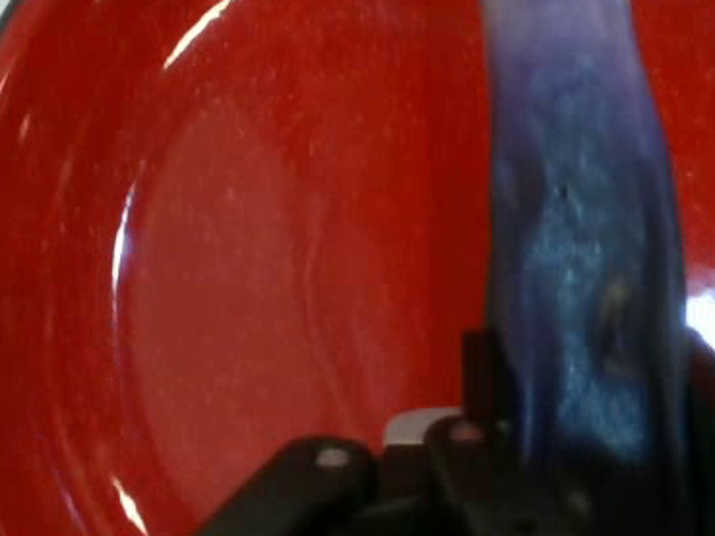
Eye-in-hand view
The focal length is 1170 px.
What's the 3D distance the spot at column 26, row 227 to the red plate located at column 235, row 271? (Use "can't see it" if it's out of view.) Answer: Approximately 0.048 meters
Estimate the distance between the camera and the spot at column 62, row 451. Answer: Approximately 0.269 meters
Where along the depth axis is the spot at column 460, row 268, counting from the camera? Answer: Approximately 0.265 meters
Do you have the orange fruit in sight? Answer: No
